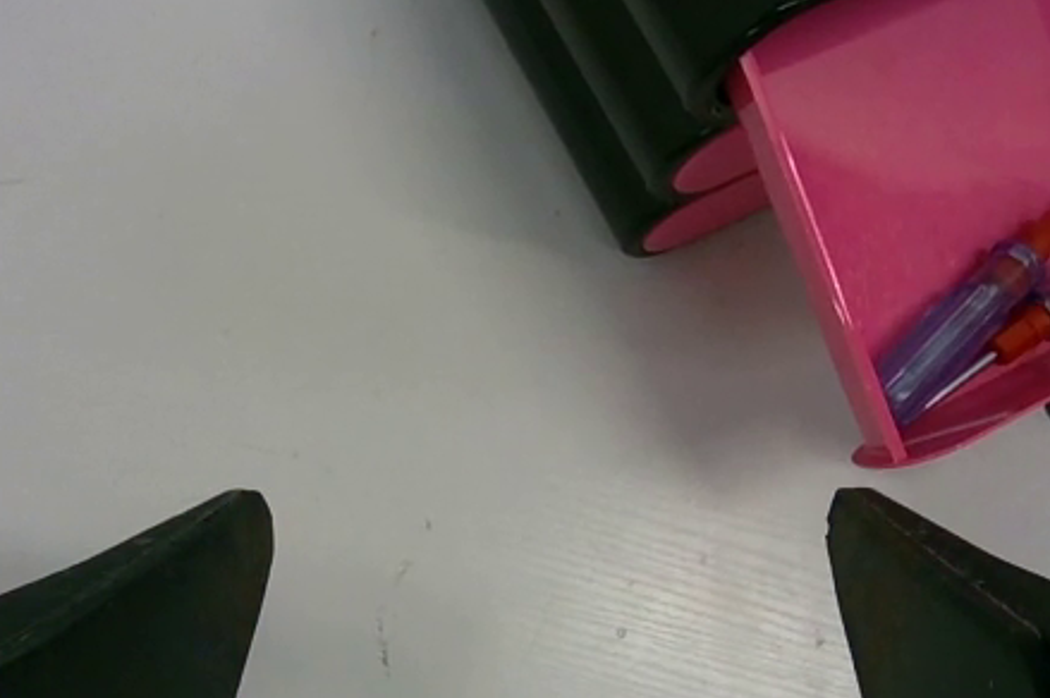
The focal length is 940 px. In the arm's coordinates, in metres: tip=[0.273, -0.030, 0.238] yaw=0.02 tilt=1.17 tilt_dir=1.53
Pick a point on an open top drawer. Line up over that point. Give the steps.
Open top drawer: at (912, 84)
Going straight down, the gripper lands at: (489, 607)
Offset right in the picture ≈ 0.133 m
Offset up in the picture ≈ 0.166 m
Picture right, in the arm's axes = (cos(yaw), sin(yaw)) = (cos(0.02), sin(0.02)) = (1.000, 0.020)
Picture up, in the arm's axes = (-sin(yaw), cos(yaw)) = (-0.020, 1.000)
Move = offset right * picture right + offset up * picture up = 0.133 * (1.000, 0.020) + 0.166 * (-0.020, 1.000) = (0.130, 0.169) m
New position = tip + move = (0.273, -0.030) + (0.130, 0.169) = (0.403, 0.139) m
Length of the move = sqrt(0.130^2 + 0.169^2) = 0.213 m
Already lined up (within 0.02 m)? 0.213 >= 0.02, so no
